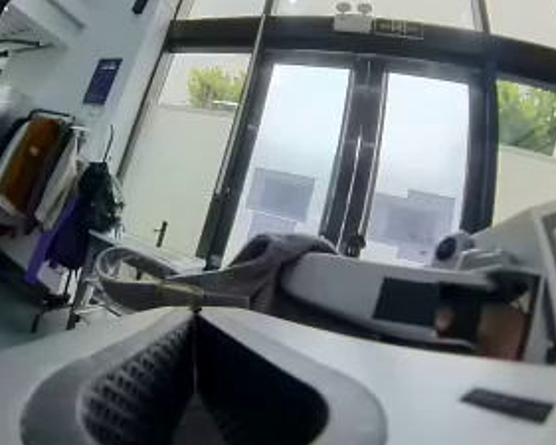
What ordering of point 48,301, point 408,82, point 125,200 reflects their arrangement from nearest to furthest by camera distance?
1. point 48,301
2. point 408,82
3. point 125,200

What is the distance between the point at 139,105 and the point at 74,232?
3.995 ft

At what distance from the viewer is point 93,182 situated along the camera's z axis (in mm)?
1668

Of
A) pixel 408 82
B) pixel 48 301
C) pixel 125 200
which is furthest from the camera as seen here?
pixel 125 200

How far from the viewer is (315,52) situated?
6.581ft

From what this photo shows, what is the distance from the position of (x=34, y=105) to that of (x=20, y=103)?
143 mm

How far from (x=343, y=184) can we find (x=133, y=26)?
7.098 ft

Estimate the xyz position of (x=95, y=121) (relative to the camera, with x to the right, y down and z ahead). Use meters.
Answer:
(-1.273, -0.694, 1.749)

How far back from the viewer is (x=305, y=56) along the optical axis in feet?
6.695

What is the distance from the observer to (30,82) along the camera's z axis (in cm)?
220.5

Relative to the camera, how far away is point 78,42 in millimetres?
2112

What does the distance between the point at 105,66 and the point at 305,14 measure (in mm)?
1764

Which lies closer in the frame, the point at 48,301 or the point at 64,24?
the point at 48,301

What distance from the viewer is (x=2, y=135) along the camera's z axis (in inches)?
72.85

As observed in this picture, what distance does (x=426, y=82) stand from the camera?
1.886 m

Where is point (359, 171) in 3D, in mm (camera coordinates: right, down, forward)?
(519, -312, 1913)

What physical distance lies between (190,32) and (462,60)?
2119 millimetres

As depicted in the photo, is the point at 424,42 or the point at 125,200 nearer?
the point at 424,42

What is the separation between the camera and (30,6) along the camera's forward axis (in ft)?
5.131

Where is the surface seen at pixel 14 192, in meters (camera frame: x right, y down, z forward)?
(-1.792, -0.129, 1.538)

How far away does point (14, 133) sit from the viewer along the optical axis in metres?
1.544

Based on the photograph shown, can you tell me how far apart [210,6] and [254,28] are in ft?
2.200

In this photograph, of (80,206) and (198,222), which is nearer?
(80,206)
